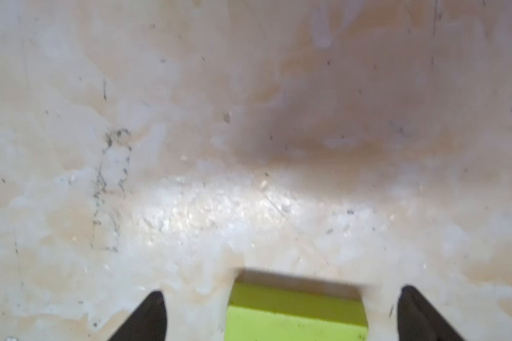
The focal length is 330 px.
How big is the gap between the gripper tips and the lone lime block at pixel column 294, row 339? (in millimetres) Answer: 55 mm
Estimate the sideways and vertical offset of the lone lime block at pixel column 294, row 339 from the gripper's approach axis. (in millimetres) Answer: right: 7 mm; down: 49 mm
